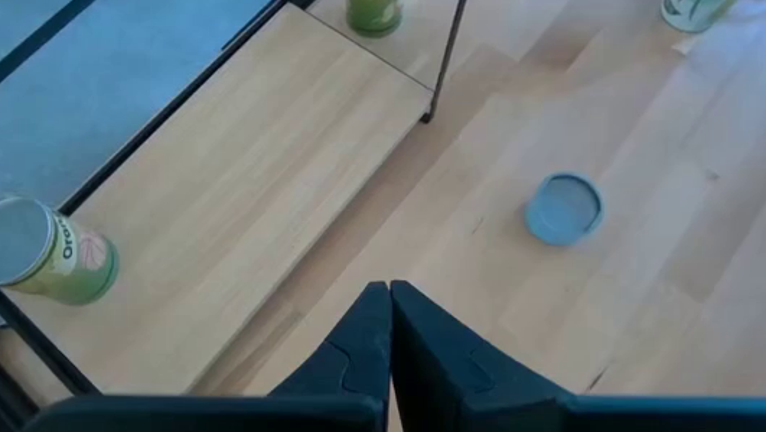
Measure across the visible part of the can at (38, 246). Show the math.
True size ≈ 6.3 cm
Edges: (28, 292), (47, 207)
Size in pixels = √((47 - 28)² + (292 - 207)²) = 87 px
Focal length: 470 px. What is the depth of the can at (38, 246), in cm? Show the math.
Distance = focal length · true size / size in pixels = 470 · 6.3 / 87 = 34.0 cm
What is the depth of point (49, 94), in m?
1.553
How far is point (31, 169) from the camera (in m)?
1.460
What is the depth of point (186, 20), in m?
1.633
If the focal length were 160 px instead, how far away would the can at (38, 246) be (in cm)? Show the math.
Distance = focal length · true size / size in pixels = 160 · 6.3 / 87 = 11.6 cm
